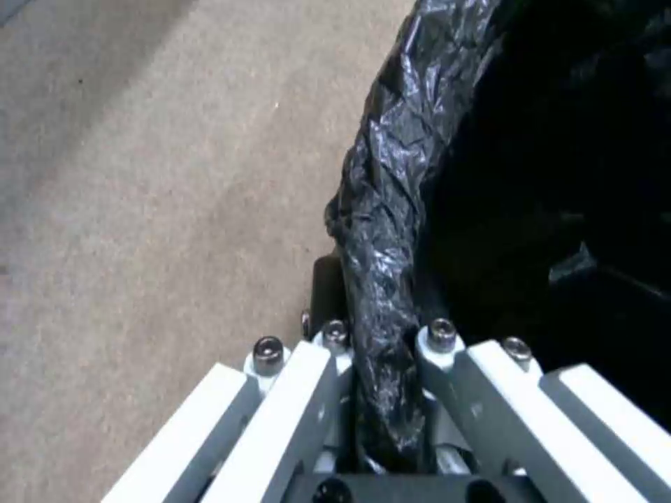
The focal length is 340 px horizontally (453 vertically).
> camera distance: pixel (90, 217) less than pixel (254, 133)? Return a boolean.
true
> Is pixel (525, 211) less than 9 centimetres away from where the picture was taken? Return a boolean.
false
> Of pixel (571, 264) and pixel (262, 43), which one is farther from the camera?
pixel (262, 43)
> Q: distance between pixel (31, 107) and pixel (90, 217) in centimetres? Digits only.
11.8
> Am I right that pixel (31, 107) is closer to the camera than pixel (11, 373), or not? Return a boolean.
false
